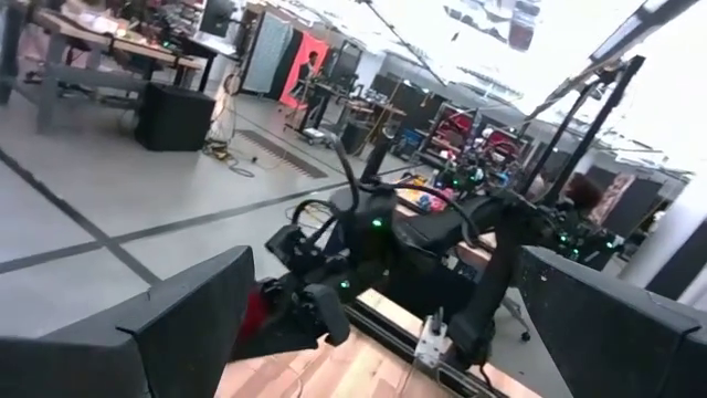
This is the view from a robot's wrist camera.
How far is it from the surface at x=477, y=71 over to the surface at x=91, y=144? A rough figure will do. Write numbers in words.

Four hundred forty-one centimetres.

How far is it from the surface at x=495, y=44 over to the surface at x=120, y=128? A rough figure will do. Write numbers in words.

Four hundred forty-three centimetres.

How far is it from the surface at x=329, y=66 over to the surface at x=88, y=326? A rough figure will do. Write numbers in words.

Five hundred eighty-eight centimetres.

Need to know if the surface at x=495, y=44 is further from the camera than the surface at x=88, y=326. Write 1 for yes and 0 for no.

1

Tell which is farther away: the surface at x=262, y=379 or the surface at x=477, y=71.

The surface at x=477, y=71.

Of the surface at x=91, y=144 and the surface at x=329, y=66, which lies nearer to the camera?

The surface at x=91, y=144.

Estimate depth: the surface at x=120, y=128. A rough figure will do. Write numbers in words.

Three hundred thirty-eight centimetres.

